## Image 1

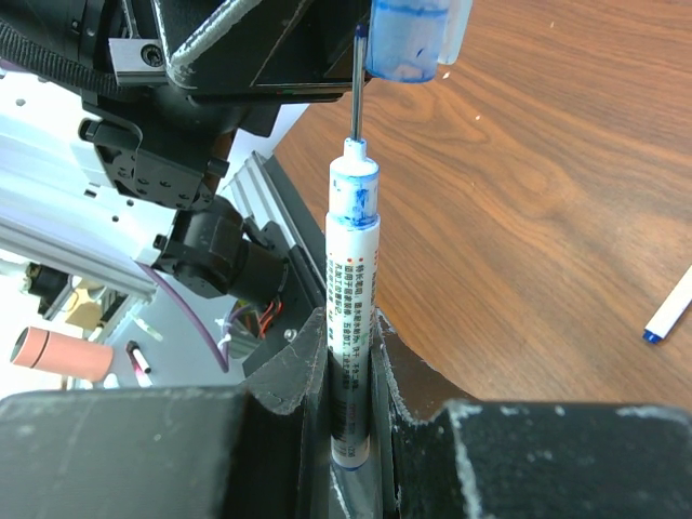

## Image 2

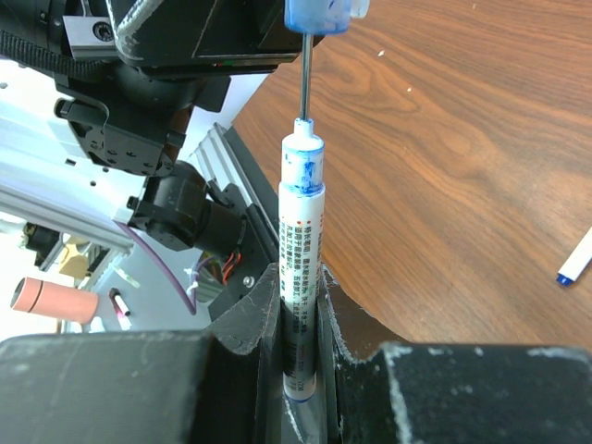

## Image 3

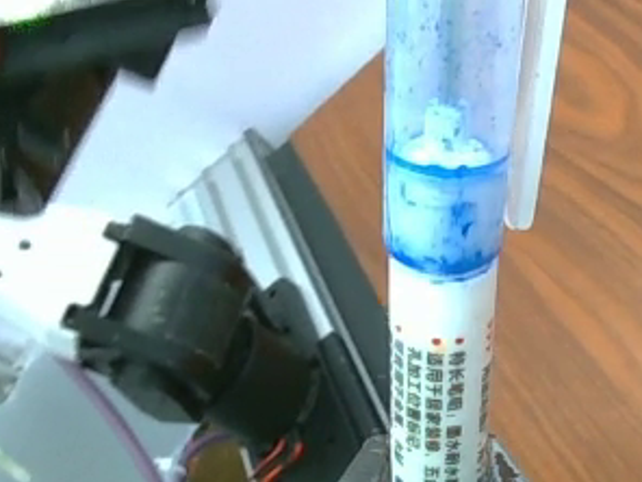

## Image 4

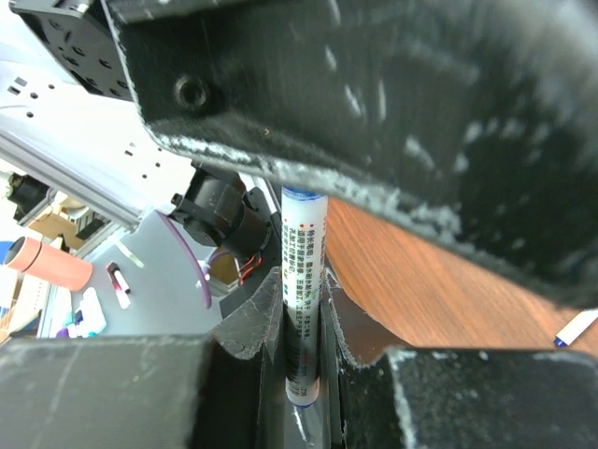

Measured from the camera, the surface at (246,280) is 49.6 cm away.
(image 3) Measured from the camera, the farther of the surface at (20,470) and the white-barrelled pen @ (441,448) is the surface at (20,470).
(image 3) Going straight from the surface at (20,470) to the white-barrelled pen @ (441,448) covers 65.1 cm.
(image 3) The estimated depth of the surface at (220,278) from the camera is 43.9 cm.
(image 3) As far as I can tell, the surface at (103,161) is 72.5 cm from the camera.
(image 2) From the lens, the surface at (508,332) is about 24.2 cm away.
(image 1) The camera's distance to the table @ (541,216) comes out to 31.4 cm.
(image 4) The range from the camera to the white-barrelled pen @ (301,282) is 9.9 cm.
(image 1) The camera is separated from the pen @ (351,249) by 8.7 cm.
